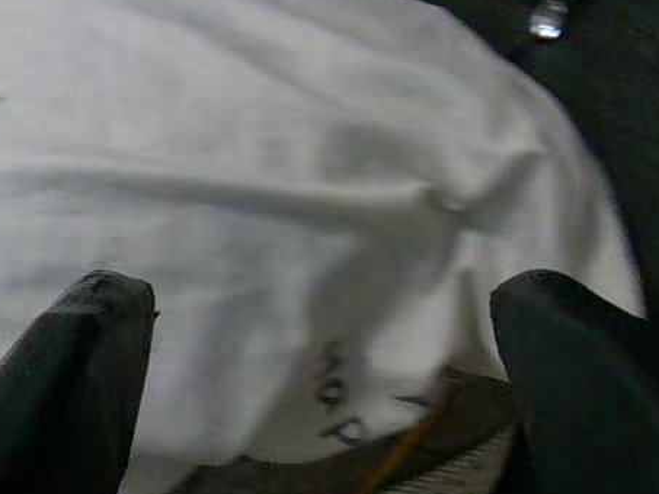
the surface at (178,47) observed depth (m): 0.252
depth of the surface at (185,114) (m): 0.232
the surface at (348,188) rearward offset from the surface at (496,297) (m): 0.125
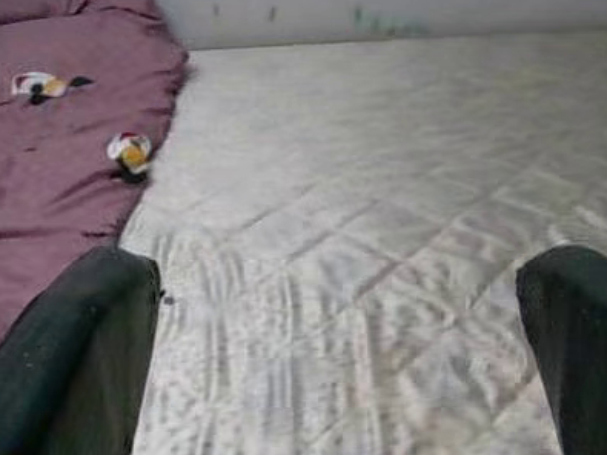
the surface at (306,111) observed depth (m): 1.066
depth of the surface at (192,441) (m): 0.524
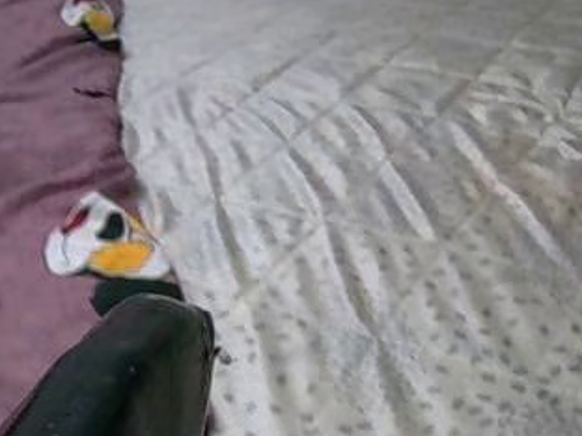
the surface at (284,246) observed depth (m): 0.536
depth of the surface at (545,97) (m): 0.698
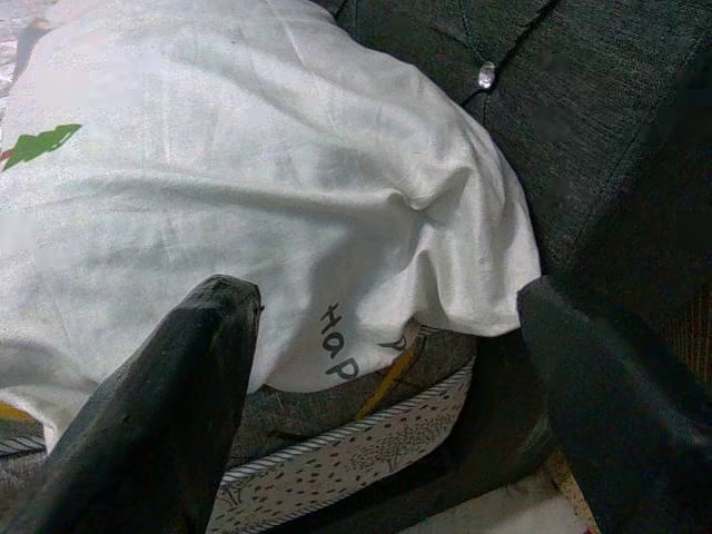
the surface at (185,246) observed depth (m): 0.234
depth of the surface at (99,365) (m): 0.226
